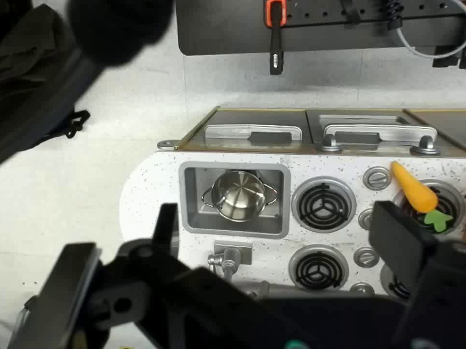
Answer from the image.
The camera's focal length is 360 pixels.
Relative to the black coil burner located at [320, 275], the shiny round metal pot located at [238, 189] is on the left in the image.
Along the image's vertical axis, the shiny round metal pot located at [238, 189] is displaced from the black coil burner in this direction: up.
